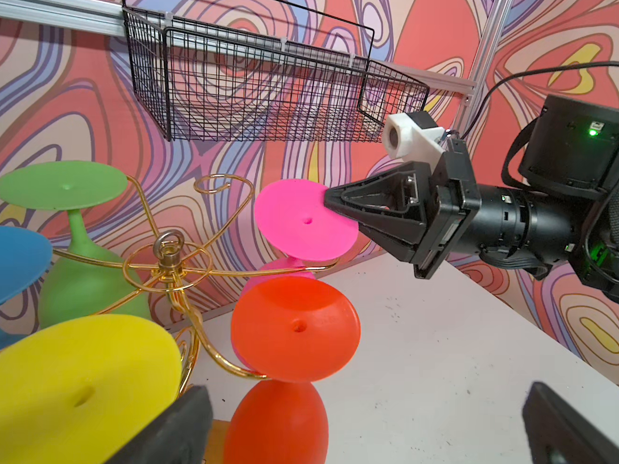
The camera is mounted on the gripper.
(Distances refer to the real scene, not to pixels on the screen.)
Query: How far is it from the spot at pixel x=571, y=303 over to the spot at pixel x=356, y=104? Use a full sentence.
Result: The actual distance between the spot at pixel x=571, y=303 and the spot at pixel x=356, y=104 is close to 681 millimetres.
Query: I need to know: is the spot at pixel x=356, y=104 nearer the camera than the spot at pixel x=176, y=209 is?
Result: no
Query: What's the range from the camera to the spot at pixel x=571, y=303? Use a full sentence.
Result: The depth at the spot at pixel x=571, y=303 is 677 millimetres.
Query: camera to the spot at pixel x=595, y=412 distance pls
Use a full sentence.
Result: From where the picture was taken, the spot at pixel x=595, y=412 is about 528 millimetres away.
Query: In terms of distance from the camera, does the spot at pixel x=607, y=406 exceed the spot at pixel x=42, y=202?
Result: yes
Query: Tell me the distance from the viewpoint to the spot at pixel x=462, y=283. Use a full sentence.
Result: The depth at the spot at pixel x=462, y=283 is 809 millimetres.
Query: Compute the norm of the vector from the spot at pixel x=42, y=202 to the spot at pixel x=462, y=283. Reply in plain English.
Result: Straight-line distance, the spot at pixel x=42, y=202 to the spot at pixel x=462, y=283: 832 millimetres.
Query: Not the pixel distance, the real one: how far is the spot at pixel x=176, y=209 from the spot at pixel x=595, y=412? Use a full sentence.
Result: distance from the spot at pixel x=176, y=209 to the spot at pixel x=595, y=412 is roughly 840 millimetres
